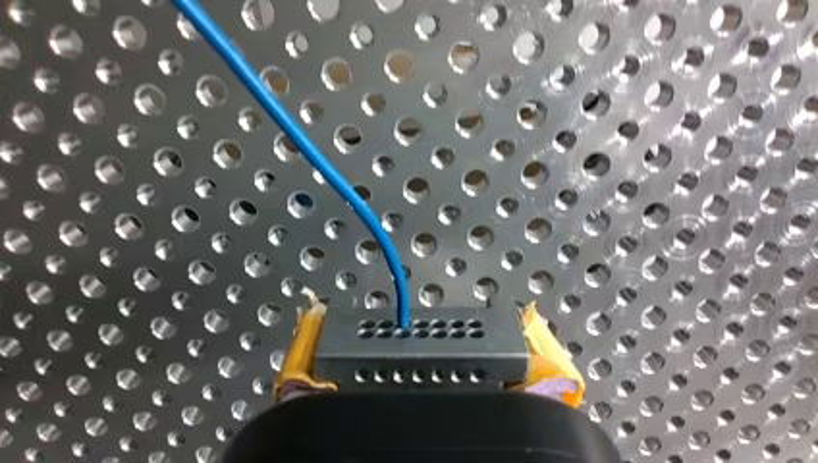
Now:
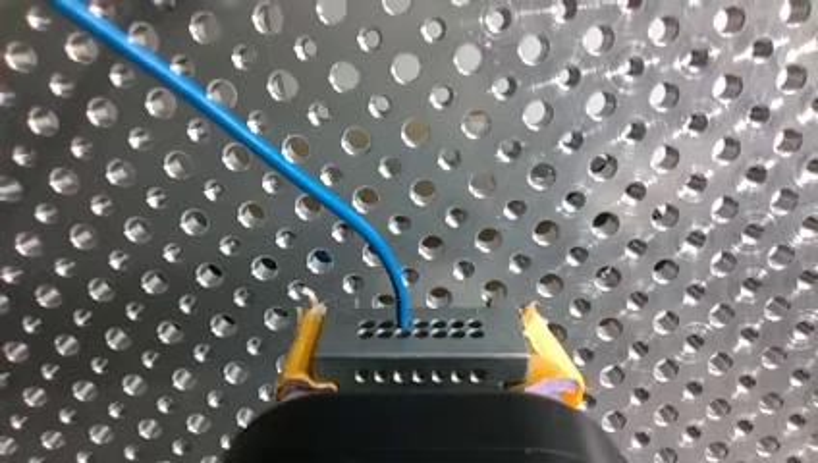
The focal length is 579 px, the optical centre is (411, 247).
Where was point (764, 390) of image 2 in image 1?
[747, 382]
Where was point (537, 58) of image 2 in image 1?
out of view
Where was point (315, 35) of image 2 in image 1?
out of view
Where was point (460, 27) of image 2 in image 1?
out of view
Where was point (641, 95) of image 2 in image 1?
out of view
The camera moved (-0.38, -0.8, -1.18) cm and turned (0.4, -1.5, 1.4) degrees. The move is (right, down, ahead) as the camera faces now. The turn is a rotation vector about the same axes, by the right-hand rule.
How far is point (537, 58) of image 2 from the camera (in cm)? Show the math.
Match in image 1: out of view, so can't triangulate
Depth by eye ≈ 18.5 cm
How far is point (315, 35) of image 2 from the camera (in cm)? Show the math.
Match in image 1: out of view, so can't triangulate
Depth by eye ≈ 18.2 cm
